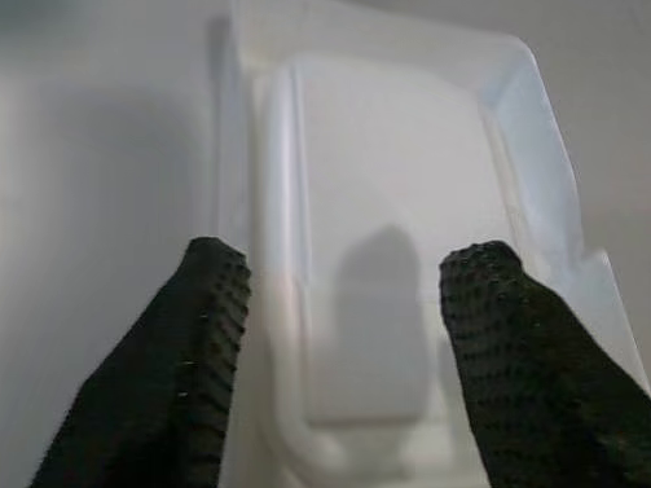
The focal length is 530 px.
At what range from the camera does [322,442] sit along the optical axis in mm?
103

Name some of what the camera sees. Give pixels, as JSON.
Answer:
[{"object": "tray", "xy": [390, 133]}]

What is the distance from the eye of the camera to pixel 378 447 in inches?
4.28

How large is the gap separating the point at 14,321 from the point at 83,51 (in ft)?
0.277

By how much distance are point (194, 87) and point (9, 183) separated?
58 mm

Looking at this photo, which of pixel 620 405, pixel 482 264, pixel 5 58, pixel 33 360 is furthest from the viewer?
pixel 5 58

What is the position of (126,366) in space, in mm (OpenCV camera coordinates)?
(-25, 15, 66)

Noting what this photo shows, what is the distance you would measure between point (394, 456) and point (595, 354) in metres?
0.053

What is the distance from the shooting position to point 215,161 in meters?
0.146

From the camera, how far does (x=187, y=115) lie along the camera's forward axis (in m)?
0.153

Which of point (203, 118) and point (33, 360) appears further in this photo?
point (203, 118)

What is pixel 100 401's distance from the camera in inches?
2.45

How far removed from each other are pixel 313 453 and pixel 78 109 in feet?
0.376

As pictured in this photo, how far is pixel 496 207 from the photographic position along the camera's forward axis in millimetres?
146

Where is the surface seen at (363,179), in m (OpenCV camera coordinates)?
(0.009, -0.016, 0.130)

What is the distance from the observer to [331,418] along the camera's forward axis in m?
0.106

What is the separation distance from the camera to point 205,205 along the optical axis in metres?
0.140

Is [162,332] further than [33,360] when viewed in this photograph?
No
